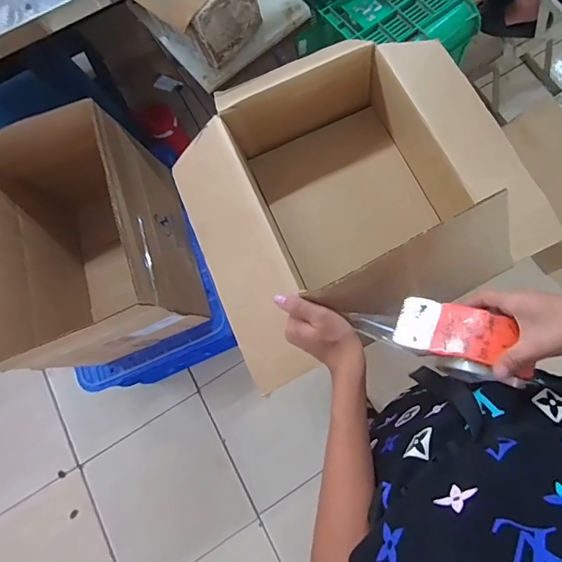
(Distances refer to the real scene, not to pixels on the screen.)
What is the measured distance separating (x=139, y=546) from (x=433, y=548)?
4.375 ft

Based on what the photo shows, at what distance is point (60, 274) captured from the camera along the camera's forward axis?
3.652 feet

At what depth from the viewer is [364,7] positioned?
2.983 feet

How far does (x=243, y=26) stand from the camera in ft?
2.597

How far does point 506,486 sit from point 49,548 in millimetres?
1567

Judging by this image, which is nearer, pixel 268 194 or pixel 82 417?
pixel 268 194

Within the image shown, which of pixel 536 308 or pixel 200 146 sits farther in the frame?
pixel 200 146

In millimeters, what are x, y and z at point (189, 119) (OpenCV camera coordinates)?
(-333, -620, 1594)

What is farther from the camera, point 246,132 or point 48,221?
point 48,221

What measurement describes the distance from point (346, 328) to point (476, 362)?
0.150 meters

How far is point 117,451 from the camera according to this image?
145.1 cm

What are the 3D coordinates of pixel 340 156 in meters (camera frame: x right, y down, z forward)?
(0.143, -0.291, 0.940)

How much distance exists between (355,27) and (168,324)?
0.789 meters

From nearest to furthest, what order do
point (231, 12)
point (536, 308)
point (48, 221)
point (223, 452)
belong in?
point (536, 308), point (231, 12), point (48, 221), point (223, 452)

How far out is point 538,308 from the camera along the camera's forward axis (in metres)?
0.385

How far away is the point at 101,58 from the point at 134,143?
0.619 meters

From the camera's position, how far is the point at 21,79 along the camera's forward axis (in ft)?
3.414

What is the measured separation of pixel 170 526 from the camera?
141.1 centimetres

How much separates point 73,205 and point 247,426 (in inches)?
32.23

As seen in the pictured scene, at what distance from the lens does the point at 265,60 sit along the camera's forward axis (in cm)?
111.4

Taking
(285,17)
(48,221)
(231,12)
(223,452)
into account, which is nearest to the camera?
(231,12)

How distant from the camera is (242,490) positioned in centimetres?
137.3

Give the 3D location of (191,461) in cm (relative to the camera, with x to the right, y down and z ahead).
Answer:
(-24.2, 51.6, 142.1)
